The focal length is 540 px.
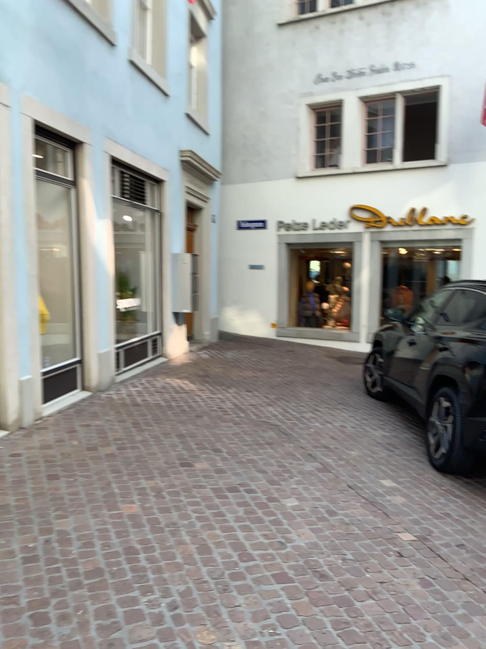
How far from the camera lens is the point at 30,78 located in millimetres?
4574

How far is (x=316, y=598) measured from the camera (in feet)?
8.14

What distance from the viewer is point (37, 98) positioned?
15.2ft

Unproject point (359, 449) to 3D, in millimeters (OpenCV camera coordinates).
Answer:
(1015, 1108, 4742)

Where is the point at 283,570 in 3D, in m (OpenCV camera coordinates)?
(0.20, 1.23, 2.69)

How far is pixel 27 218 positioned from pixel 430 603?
3.98 m

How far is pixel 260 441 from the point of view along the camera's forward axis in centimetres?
472

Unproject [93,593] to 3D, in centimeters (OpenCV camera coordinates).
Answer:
(-66, 119, 237)

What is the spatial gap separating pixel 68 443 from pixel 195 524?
159 centimetres

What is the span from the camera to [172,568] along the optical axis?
2.62m

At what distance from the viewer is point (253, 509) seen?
3.34 metres

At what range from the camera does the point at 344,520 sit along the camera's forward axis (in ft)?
10.9

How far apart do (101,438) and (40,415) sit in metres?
0.80

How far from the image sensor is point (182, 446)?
4.39 m

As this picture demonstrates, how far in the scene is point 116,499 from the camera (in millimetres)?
3295

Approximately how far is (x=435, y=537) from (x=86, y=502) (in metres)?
2.10
